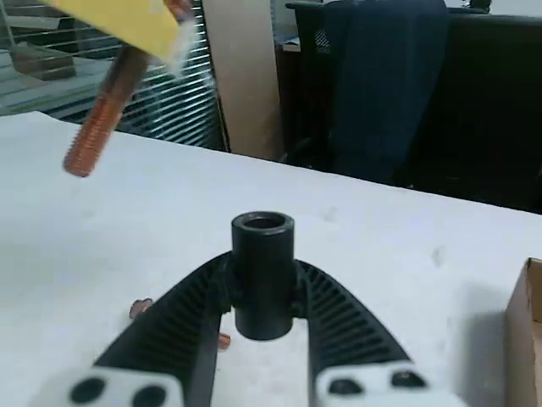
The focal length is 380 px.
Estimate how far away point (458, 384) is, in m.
0.229
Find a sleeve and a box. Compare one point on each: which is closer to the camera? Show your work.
Sleeve: at (262, 253), depth ≈ 11.6 cm
Box: at (529, 339), depth ≈ 20.6 cm
Comparison: 11.6 < 20.6
Closer: sleeve
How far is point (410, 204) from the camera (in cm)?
39.8
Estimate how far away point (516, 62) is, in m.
0.449
